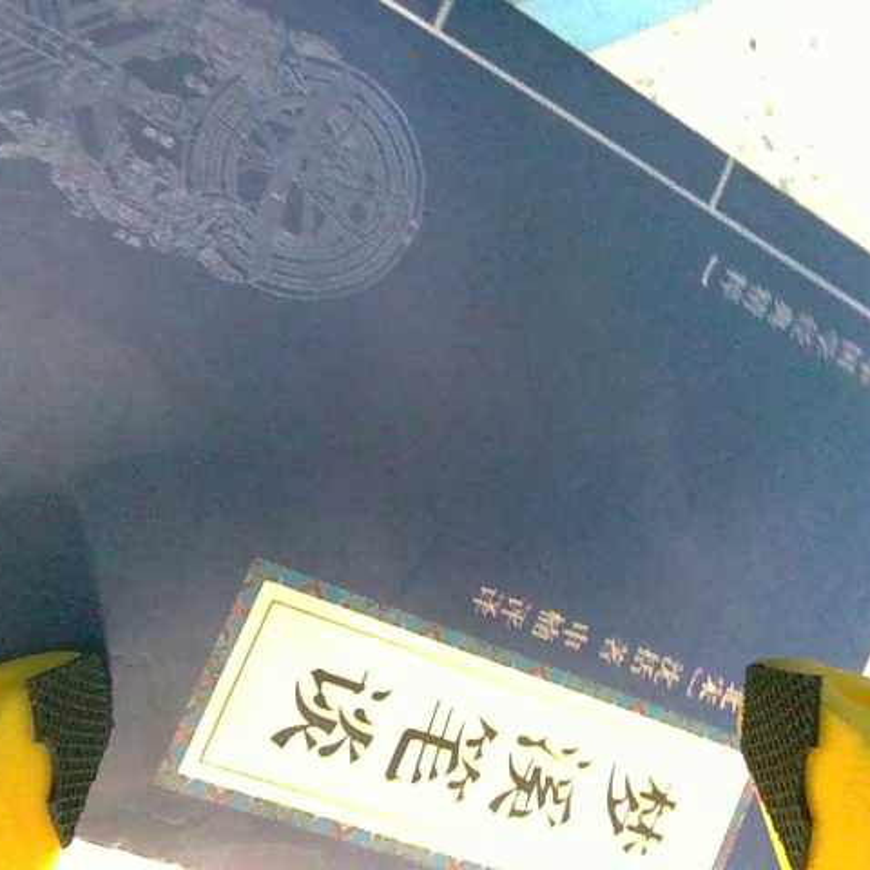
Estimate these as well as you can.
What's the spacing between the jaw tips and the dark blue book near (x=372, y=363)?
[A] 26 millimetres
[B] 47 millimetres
[B] 47 millimetres
